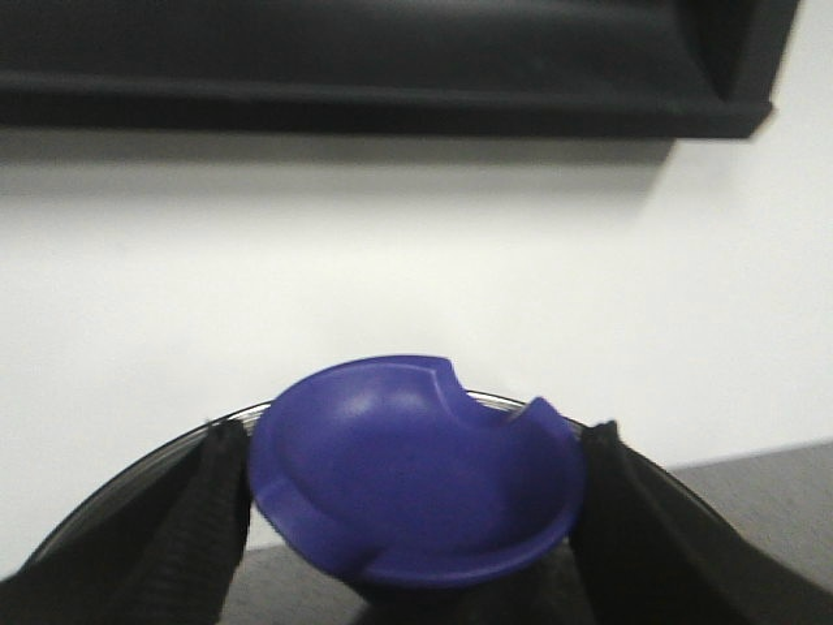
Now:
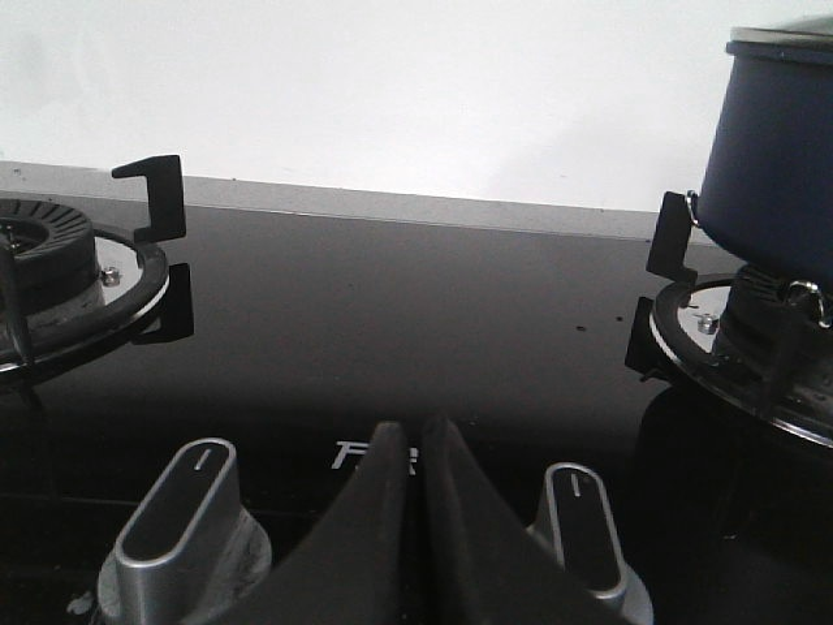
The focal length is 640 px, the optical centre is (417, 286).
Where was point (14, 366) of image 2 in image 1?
out of view
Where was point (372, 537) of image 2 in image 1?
on the gripper
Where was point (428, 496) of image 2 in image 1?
on the gripper
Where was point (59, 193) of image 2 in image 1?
out of view
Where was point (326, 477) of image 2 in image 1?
out of view
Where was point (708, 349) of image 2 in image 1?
out of view
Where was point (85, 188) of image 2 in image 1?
out of view
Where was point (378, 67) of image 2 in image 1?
out of view
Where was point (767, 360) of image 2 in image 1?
out of view
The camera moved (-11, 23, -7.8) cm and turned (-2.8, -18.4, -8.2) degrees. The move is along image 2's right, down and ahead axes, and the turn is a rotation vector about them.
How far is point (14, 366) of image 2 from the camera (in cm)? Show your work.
In image 1: out of view, so can't triangulate
Depth: about 27.3 cm
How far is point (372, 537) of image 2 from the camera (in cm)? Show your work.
In image 1: it moves with the camera, so can't triangulate
Depth: about 7.6 cm
